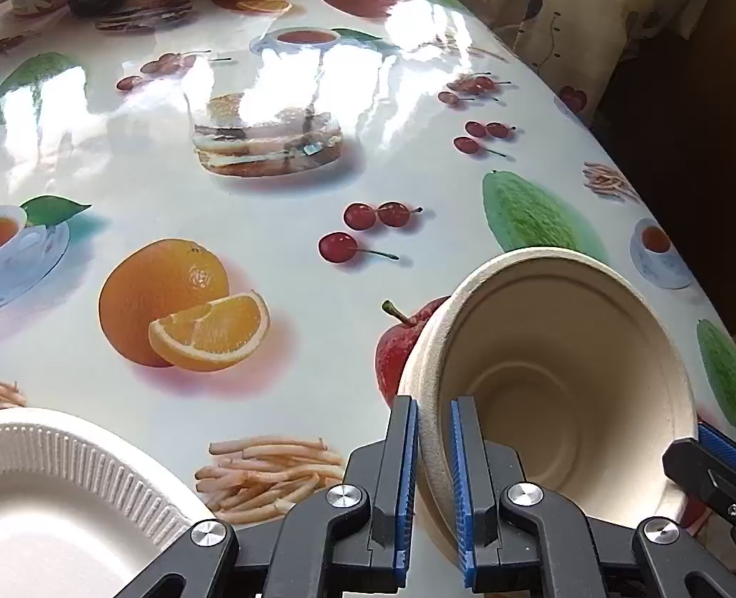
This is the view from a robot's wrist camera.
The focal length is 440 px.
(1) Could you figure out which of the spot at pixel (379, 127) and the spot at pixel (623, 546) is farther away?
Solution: spot at pixel (379, 127)
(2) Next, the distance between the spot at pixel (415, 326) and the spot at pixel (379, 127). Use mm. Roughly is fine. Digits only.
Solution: 145
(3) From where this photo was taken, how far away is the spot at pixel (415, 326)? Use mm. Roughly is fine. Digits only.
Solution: 213
